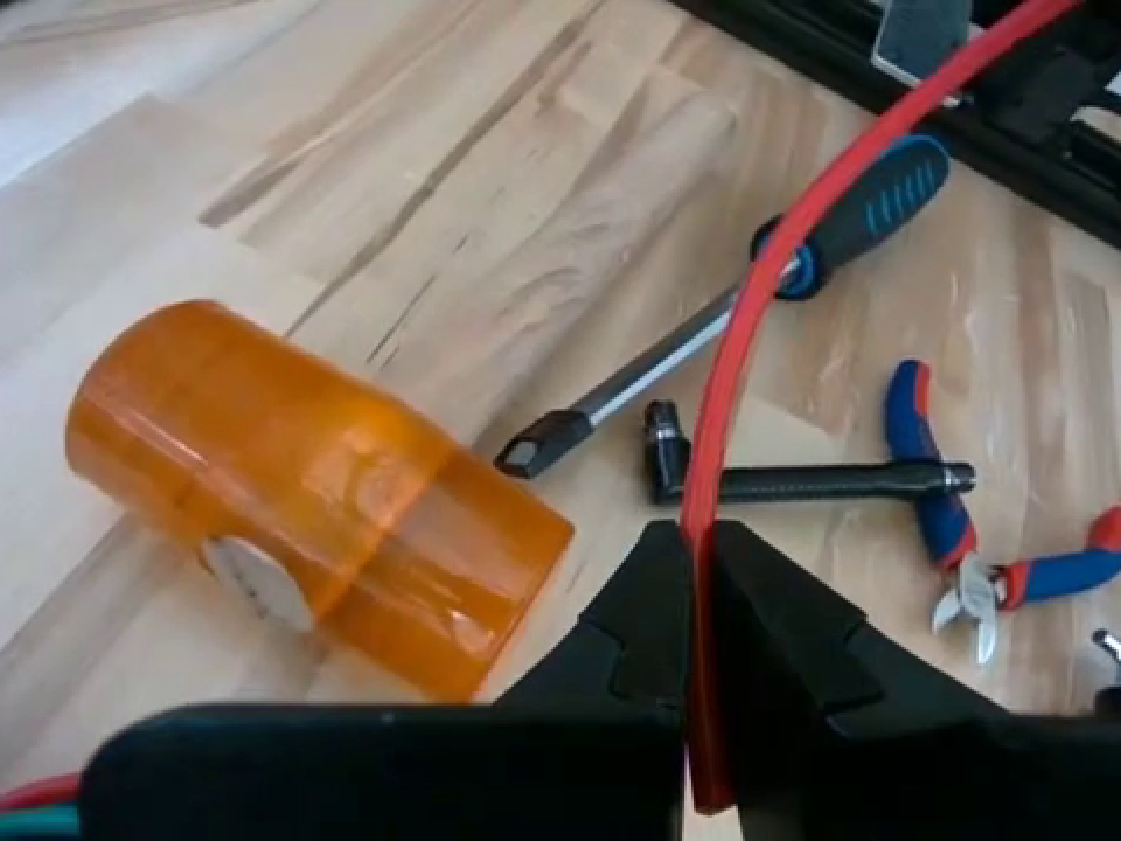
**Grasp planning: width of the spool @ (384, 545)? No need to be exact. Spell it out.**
five centimetres

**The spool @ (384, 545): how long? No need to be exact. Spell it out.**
ten centimetres

